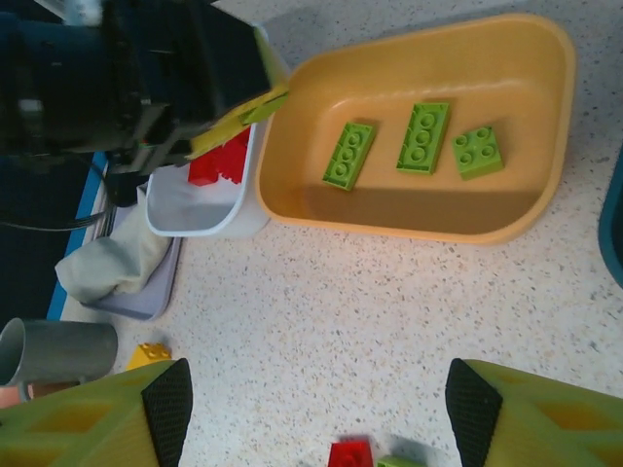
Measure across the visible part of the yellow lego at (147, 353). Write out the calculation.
True span ≈ 4.2 cm
Edges: (131, 358), (167, 348)
Span in the image = √((167 − 131)² + (358 − 348)²) = 37 px
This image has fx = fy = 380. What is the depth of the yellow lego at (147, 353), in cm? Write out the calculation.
Depth = focal length × true span / span in the image = 380 × 4.2 / 37 = 43.1 cm
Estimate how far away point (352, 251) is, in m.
0.358
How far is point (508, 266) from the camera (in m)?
0.283
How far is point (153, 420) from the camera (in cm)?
7.3
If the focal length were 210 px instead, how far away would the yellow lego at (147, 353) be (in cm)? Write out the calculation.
Depth = focal length × true span / span in the image = 210 × 4.2 / 37 = 23.8 cm
